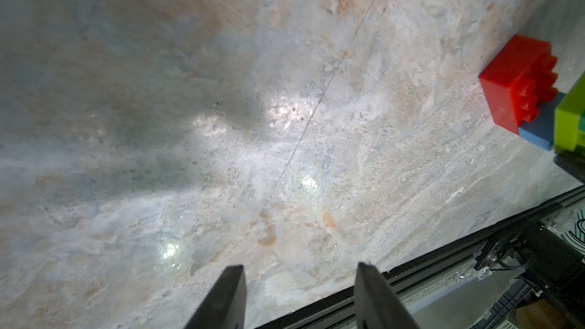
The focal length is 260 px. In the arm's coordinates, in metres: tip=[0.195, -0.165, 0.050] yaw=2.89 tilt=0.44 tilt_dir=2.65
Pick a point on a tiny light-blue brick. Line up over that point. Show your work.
Tiny light-blue brick: at (537, 132)
Going straight down, the gripper lands at: (261, 191)
Gap right in the image ≈ 0.180 m
Gap up in the image ≈ 0.004 m
Image right, in the arm's axes = (cos(yaw), sin(yaw)) = (cos(2.89), sin(2.89)) = (-0.969, 0.249)
Image up, in the arm's axes = (-sin(yaw), cos(yaw)) = (-0.249, -0.969)
Move = gap right * image right + gap up * image up = 0.180 * (-0.969, 0.249) + 0.004 * (-0.249, -0.969) = (-0.175, 0.041) m
Target = tip + move = (0.195, -0.165) + (-0.175, 0.041) = (0.020, -0.124) m
Length of the move = sqrt((-0.175)^2 + 0.041^2) = 0.180 m
Lined up to begin with (within 0.02 m)? 0.180 >= 0.02, so no
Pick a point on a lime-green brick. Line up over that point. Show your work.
Lime-green brick: at (570, 139)
Going straight down, the gripper lands at: (261, 191)
Gap right in the image ≈ 0.183 m
Gap up in the image ≈ 0.007 m
Image right, in the arm's axes = (cos(yaw), sin(yaw)) = (cos(2.89), sin(2.89)) = (-0.969, 0.249)
Image up, in the arm's axes = (-sin(yaw), cos(yaw)) = (-0.249, -0.969)
Move = gap right * image right + gap up * image up = 0.183 * (-0.969, 0.249) + 0.007 * (-0.249, -0.969) = (-0.179, 0.039) m
Target = tip + move = (0.195, -0.165) + (-0.179, 0.039) = (0.016, -0.126) m
Length of the move = sqrt((-0.179)^2 + 0.039^2) = 0.183 m
Lined up to begin with (within 0.02 m)? 0.183 >= 0.02, so no
